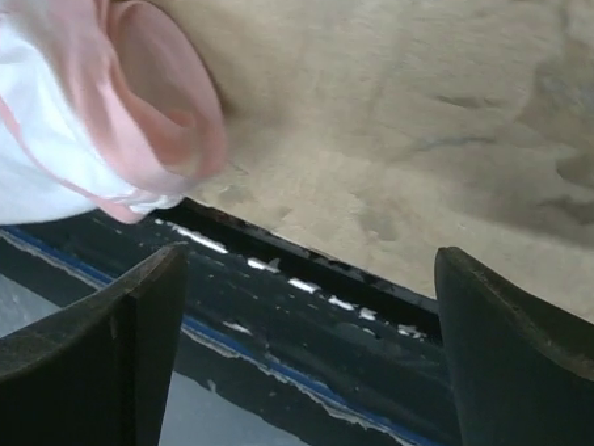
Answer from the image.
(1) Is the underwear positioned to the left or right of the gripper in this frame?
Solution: left
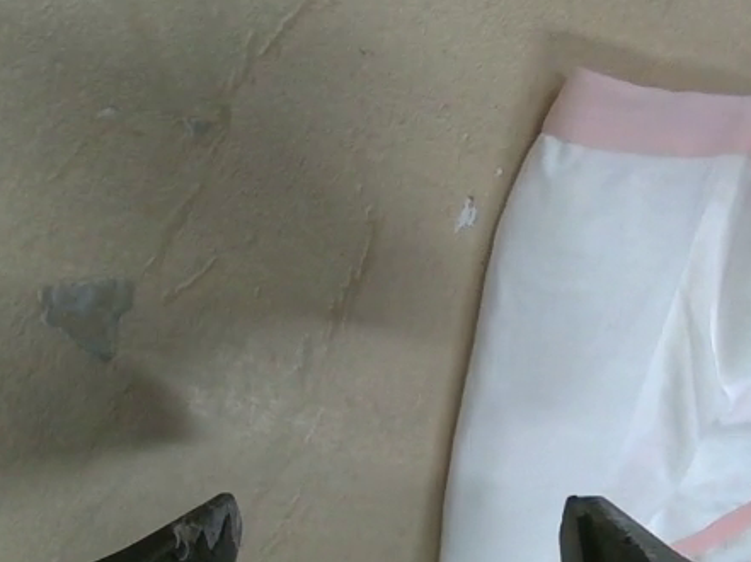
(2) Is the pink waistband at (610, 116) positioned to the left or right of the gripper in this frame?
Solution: right
